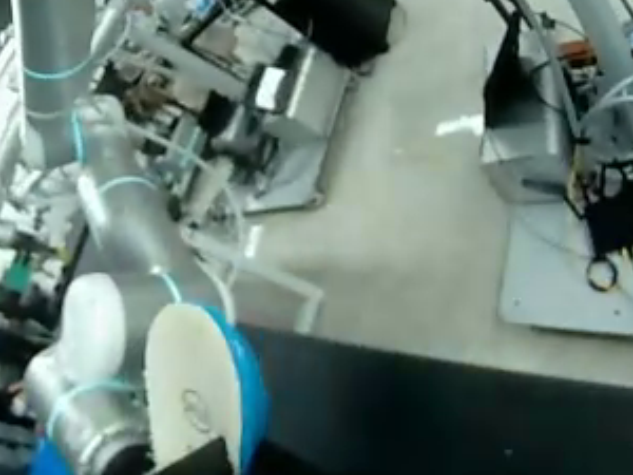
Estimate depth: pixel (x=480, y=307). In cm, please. 120 cm
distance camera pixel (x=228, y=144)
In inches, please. 91 in
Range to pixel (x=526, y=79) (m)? 0.99 m
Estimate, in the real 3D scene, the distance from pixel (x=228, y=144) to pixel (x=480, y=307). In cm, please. 159 cm
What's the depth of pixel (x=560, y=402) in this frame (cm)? 33 cm
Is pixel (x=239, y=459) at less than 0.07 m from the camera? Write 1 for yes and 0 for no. 0
